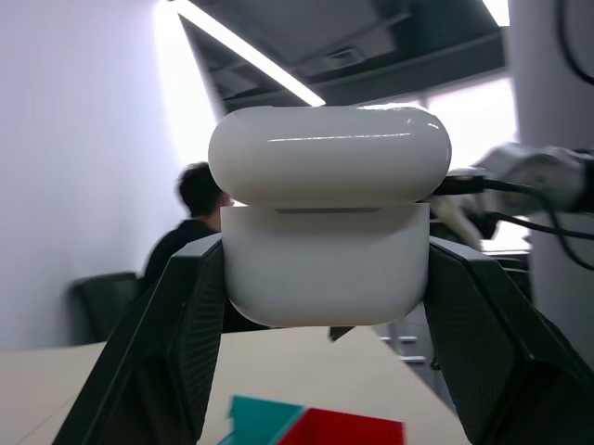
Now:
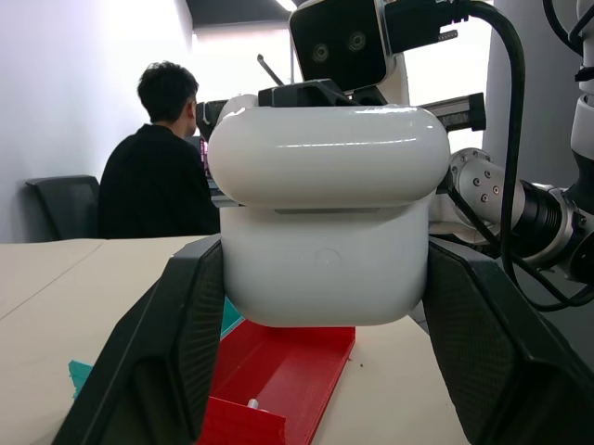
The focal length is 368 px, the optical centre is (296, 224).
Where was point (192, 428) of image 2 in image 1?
on the gripper
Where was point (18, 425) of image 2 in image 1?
out of view
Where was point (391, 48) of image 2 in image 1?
hidden
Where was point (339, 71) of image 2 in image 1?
hidden
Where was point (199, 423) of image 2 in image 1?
on the gripper
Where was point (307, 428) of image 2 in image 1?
out of view
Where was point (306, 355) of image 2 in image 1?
out of view
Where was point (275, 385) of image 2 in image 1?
out of view
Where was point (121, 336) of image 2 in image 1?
on the gripper
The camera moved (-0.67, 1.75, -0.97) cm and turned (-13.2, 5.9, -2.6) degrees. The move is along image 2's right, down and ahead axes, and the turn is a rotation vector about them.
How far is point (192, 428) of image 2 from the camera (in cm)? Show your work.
In image 1: it moves with the camera, so can't triangulate
Depth ≈ 6.8 cm
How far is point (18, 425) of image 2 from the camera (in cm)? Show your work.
In image 1: out of view, so can't triangulate
Depth ≈ 22.5 cm
